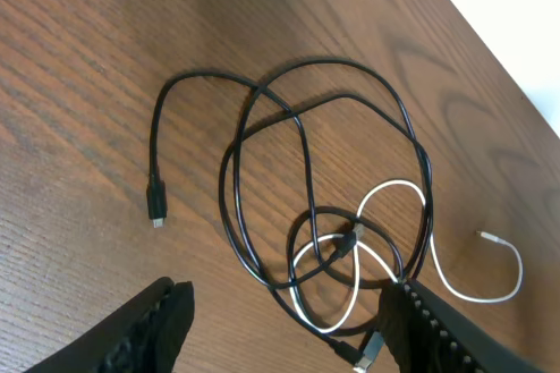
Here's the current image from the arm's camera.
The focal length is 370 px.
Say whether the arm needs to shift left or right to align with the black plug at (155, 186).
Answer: left
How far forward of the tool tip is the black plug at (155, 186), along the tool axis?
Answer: 148 mm
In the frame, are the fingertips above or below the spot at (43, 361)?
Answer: above
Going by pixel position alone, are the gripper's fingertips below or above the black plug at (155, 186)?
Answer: below
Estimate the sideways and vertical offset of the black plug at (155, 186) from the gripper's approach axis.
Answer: left 89 mm / down 48 mm
